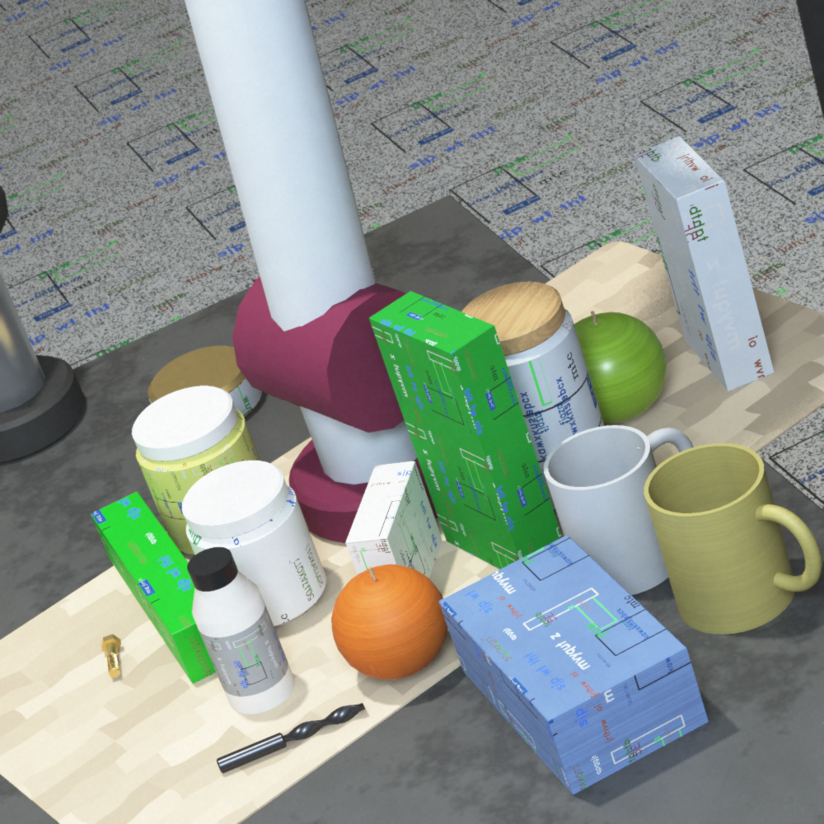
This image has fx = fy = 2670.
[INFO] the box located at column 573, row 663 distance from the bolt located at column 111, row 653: 0.38 meters
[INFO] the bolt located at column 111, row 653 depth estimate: 1.83 meters
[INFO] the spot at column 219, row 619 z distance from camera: 1.70 meters
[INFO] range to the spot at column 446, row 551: 1.83 meters
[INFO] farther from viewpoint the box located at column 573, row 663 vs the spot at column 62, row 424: the spot at column 62, row 424
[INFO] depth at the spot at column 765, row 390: 1.88 meters
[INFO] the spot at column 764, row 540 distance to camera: 1.64 meters
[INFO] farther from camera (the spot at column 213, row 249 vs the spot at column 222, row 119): the spot at column 213, row 249
